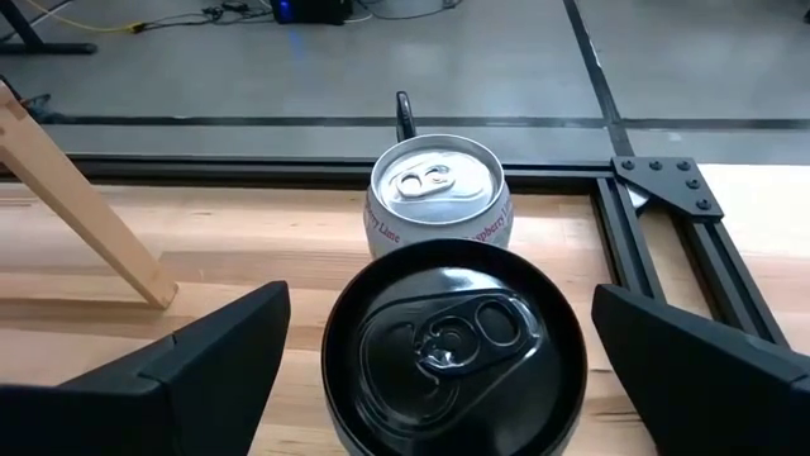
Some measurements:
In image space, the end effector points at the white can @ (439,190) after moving up.
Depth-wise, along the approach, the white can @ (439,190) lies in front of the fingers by 0.066 meters.
